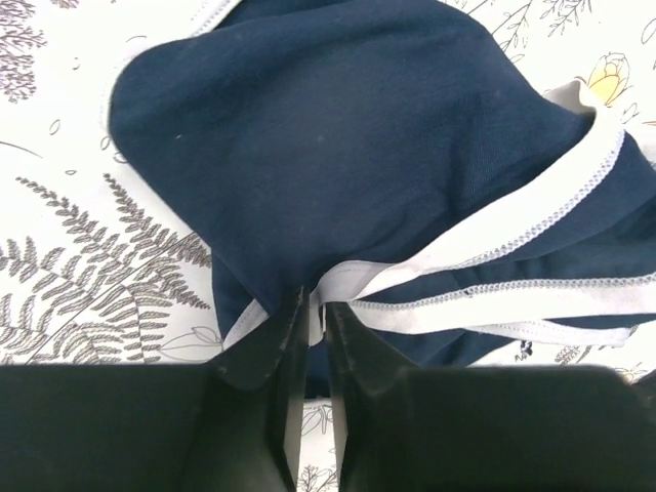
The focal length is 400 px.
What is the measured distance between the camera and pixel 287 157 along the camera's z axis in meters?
0.122

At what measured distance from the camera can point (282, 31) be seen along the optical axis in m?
0.107

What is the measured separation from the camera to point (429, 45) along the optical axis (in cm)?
11.0

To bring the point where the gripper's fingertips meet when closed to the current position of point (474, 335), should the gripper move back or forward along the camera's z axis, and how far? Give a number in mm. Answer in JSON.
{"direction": "forward", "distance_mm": 23}

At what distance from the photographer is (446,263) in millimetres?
117

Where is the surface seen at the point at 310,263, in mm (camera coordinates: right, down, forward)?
(-3, 5, 136)

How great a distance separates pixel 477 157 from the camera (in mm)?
115

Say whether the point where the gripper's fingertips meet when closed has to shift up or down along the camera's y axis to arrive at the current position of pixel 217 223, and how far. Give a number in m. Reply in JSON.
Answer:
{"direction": "up", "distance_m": 0.026}

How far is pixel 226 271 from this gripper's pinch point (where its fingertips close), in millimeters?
35

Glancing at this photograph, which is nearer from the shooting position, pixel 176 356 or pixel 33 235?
pixel 33 235

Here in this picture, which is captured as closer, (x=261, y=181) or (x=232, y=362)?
(x=232, y=362)

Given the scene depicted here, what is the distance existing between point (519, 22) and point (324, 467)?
20.8cm

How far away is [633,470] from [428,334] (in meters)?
0.132

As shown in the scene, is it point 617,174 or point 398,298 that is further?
point 398,298

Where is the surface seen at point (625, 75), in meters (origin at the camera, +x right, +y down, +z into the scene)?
(0.113, -0.064, 0.147)

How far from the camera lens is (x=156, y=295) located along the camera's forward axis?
0.154 m

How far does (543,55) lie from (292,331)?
0.130 meters

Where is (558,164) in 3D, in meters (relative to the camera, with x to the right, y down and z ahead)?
(0.063, -0.023, 0.106)

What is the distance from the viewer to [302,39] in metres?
0.108

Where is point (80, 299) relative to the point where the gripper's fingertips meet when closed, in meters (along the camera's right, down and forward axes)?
(-0.089, 0.001, 0.001)

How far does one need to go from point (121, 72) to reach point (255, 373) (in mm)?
98

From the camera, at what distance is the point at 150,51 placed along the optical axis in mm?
113

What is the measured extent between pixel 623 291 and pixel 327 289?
3.52 inches

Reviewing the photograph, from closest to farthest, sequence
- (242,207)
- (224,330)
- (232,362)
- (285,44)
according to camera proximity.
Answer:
(232,362)
(285,44)
(242,207)
(224,330)

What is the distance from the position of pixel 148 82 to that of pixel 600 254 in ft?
0.464

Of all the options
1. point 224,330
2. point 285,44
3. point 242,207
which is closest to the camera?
point 285,44

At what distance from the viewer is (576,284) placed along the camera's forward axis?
0.123 meters
